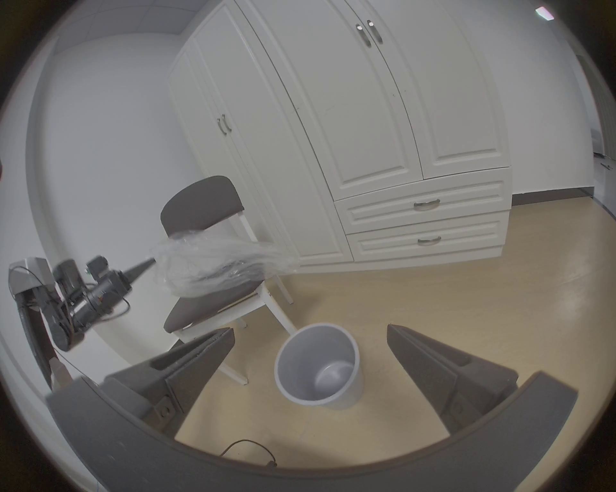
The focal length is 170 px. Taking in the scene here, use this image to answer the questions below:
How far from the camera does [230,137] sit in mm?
752

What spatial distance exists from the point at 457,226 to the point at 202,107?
4.799ft

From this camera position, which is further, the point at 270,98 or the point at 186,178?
the point at 186,178

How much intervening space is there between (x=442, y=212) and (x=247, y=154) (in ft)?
3.17

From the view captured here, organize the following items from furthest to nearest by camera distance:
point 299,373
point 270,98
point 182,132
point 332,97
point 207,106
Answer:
point 182,132
point 207,106
point 270,98
point 332,97
point 299,373

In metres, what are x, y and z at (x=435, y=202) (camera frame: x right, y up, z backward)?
(0.507, 0.174, -0.553)

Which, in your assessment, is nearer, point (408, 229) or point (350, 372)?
point (350, 372)

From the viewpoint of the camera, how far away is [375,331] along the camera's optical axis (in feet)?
1.96

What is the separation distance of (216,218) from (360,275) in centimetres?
80.2

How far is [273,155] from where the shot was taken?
2.410 feet

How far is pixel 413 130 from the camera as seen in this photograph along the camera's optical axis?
0.46 m

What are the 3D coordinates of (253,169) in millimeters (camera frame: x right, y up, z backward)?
(-293, 413, -824)

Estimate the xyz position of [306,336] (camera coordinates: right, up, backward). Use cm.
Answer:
(-0.3, -27.6, -47.3)

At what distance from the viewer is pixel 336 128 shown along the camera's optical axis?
1.859 ft

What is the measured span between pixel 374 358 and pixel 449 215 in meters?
0.64

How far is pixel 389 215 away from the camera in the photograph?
2.236ft

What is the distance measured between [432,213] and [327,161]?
1.632 ft

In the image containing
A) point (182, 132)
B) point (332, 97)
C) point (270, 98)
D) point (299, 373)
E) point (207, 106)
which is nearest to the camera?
point (299, 373)

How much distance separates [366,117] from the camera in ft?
1.65

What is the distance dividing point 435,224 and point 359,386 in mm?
686

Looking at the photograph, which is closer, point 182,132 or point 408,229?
point 408,229

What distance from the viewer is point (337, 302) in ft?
2.68

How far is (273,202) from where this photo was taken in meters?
0.90
